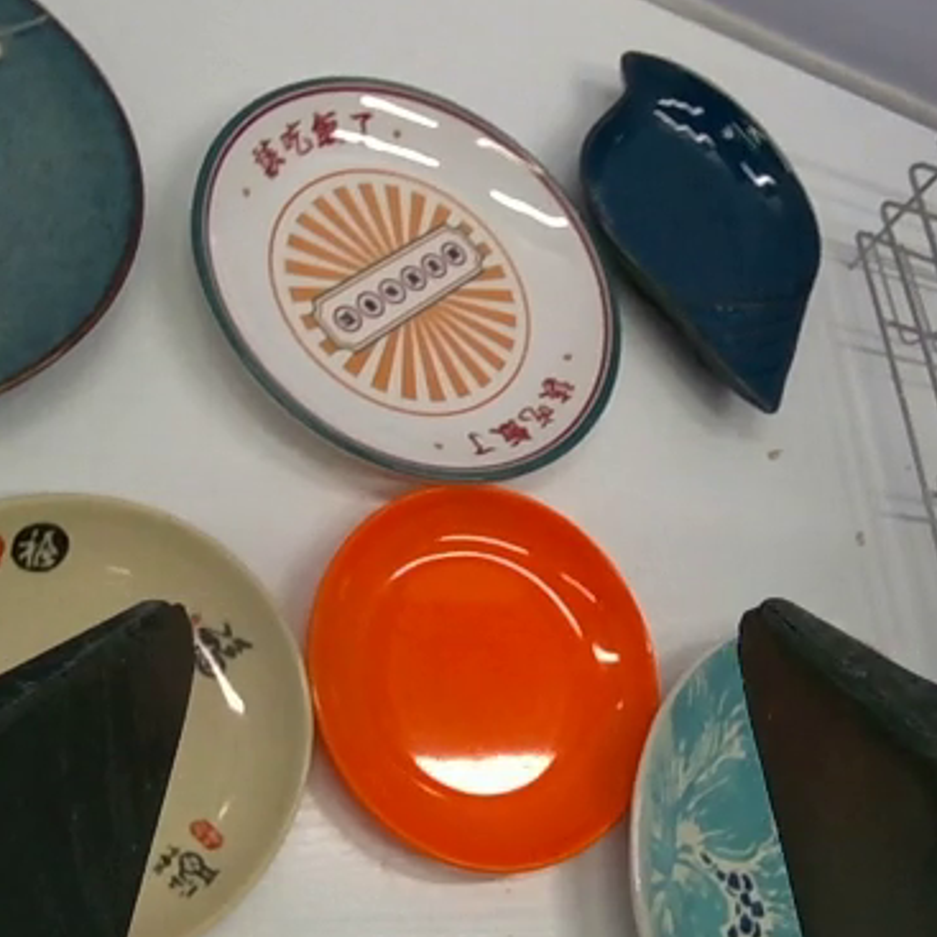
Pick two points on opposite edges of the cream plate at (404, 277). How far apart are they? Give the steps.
True size ≈ 19.5 cm
Edge pixels: (240, 114), (571, 444)
Apparent size = √((571 - 240)² + (444 - 114)²) = 467 px
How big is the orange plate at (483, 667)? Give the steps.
True size ≈ 14.6 cm
Edge pixels: (429, 854), (529, 500)
Apparent size = √((529 - 429)² + (854 - 500)²) = 368 px
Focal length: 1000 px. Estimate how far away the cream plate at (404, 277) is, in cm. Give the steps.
Distance from the camera = focal length × true size / apparent size = 1000 × 19.5 / 467 = 41.8 cm
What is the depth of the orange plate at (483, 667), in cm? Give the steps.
Distance from the camera = focal length × true size / apparent size = 1000 × 14.6 / 368 = 39.7 cm
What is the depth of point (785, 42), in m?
0.687
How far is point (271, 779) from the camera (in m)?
0.334
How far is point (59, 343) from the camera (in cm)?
33.7
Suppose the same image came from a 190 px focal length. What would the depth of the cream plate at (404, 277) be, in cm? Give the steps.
Distance from the camera = focal length × true size / apparent size = 190 × 19.5 / 467 = 7.9 cm
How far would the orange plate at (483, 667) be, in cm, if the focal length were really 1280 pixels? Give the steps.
Distance from the camera = focal length × true size / apparent size = 1280 × 14.6 / 368 = 50.8 cm
